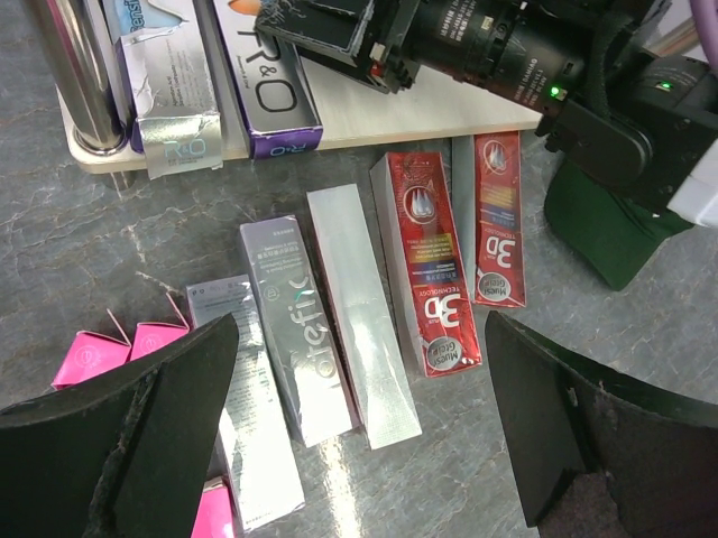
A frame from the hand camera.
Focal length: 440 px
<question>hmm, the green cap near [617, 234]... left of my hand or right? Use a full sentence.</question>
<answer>Compared with the jaws, the green cap near [617, 234] is off to the right.</answer>
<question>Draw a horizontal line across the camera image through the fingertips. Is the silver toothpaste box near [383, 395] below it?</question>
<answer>Yes.</answer>
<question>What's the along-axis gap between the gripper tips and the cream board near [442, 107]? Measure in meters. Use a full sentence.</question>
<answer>The forward distance from the fingertips along the approach axis to the cream board near [442, 107] is 0.276 m.</answer>
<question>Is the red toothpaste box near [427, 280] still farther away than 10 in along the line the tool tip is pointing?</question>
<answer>No</answer>
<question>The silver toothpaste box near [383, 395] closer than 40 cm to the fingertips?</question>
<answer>Yes</answer>
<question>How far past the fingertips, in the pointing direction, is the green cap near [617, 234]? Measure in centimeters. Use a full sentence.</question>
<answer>For the fingertips to be even with the green cap near [617, 234], the arm must advance 25.1 cm.</answer>
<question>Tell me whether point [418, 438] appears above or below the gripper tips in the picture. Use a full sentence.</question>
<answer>Point [418, 438] appears below the gripper tips in the picture.</answer>
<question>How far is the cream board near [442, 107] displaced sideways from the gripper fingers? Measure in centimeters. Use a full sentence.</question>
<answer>The TCP must translate sideways to align with the cream board near [442, 107], by 7.0 cm to the right.</answer>
